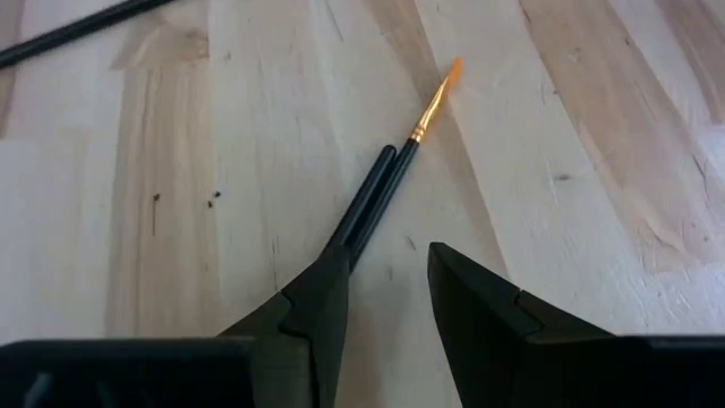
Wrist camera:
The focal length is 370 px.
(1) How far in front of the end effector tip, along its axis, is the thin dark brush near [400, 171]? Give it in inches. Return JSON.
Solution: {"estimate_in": 1.0}
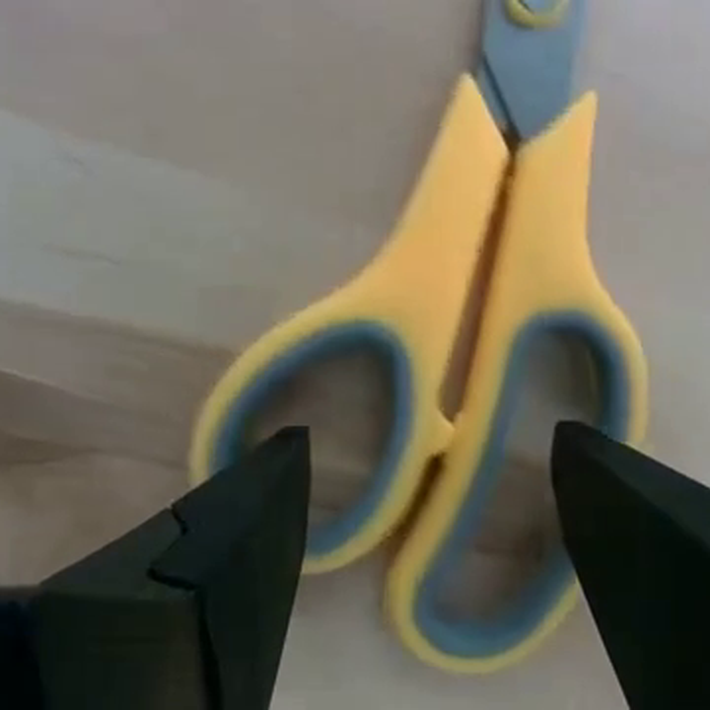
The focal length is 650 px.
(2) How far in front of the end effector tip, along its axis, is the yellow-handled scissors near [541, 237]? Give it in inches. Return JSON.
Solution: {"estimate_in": 0.6}
